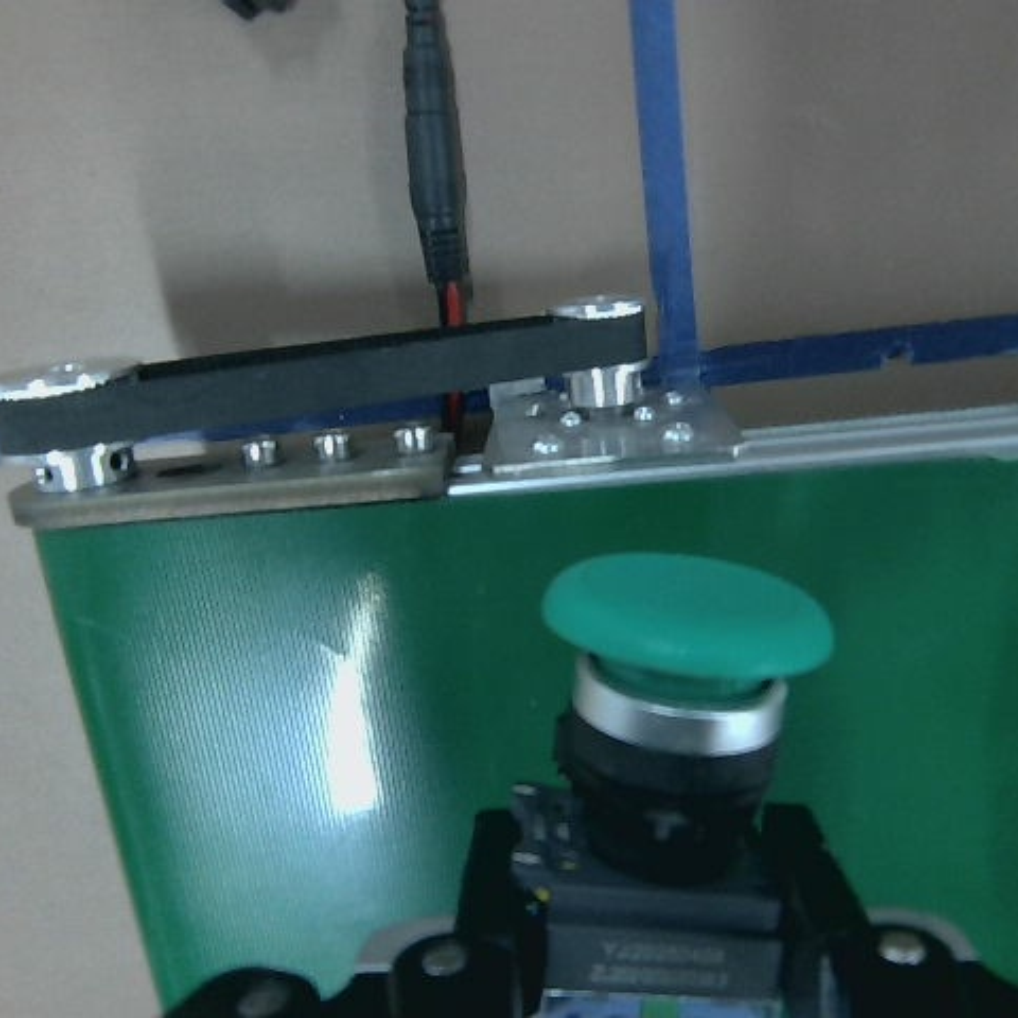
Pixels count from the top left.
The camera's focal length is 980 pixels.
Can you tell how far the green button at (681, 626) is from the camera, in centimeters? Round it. About 13 centimeters.
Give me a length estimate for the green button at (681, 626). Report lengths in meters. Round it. About 0.04 meters.
